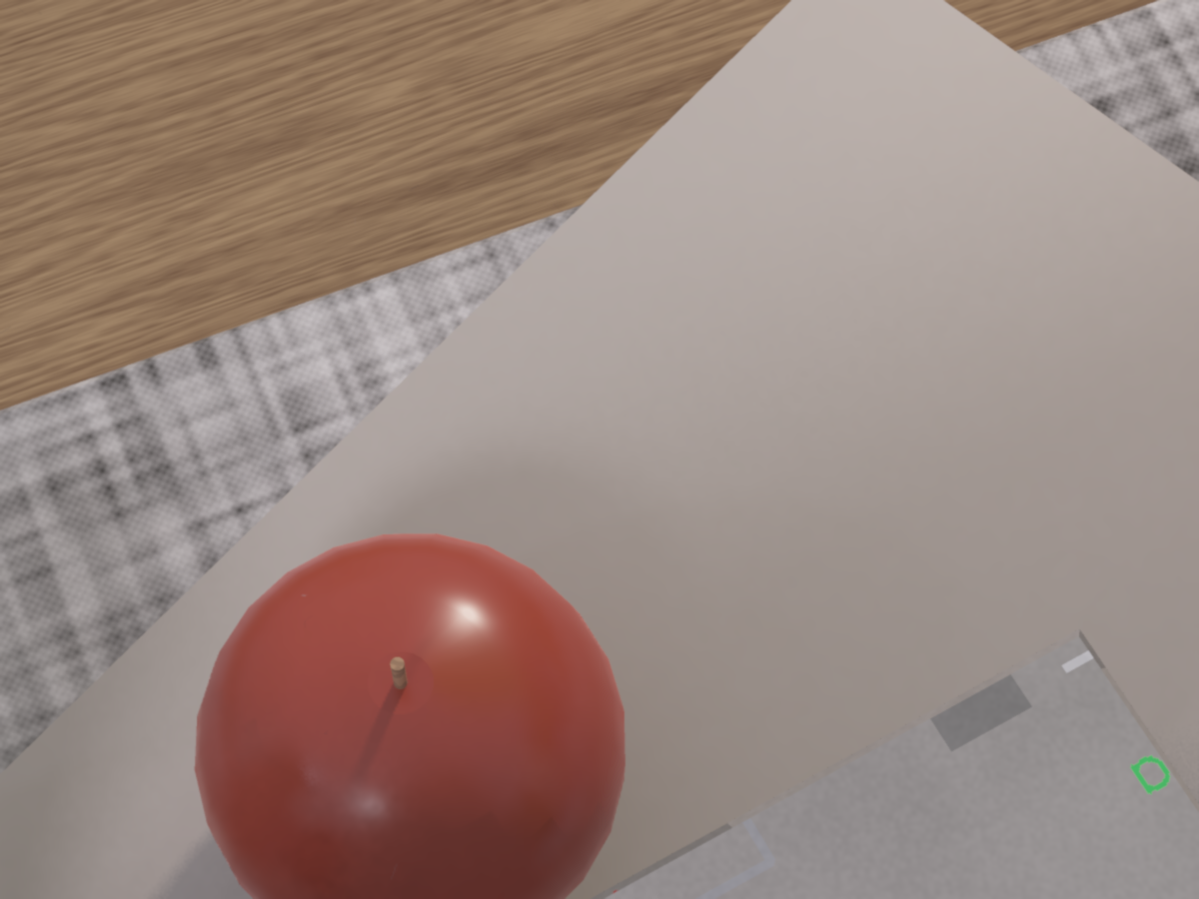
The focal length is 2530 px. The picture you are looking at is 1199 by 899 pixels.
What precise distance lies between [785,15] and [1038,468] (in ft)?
0.43

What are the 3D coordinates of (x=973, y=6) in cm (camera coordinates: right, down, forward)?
(21.8, -25.8, 147.0)

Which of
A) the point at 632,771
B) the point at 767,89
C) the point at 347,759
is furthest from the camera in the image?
the point at 767,89

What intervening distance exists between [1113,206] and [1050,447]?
6.5 cm

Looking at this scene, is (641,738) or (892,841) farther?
(641,738)

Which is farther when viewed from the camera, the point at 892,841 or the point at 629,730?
the point at 629,730

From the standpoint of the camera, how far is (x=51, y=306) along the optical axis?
1.38 m

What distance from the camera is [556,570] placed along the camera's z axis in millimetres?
553

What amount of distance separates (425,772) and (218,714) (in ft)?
0.15

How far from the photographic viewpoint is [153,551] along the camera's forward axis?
0.55 m

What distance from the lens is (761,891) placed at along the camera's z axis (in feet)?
0.77

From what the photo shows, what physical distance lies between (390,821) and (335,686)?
2.7 cm

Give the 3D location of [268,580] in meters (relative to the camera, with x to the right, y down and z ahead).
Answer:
(-0.072, 0.029, 0.551)

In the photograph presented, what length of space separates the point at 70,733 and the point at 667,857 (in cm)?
32.3

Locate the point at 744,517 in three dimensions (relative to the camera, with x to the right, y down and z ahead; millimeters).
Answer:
(32, 15, 559)

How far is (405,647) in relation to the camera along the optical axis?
0.46m

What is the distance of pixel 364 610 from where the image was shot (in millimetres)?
468

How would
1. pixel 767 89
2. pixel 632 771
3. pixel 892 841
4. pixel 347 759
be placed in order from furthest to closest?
1. pixel 767 89
2. pixel 632 771
3. pixel 347 759
4. pixel 892 841

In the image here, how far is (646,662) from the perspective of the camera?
544 millimetres

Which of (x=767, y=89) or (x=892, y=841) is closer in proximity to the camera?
(x=892, y=841)

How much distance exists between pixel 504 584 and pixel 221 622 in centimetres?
9.4

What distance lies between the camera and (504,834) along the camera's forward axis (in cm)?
46.1

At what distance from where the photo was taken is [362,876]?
0.46 metres
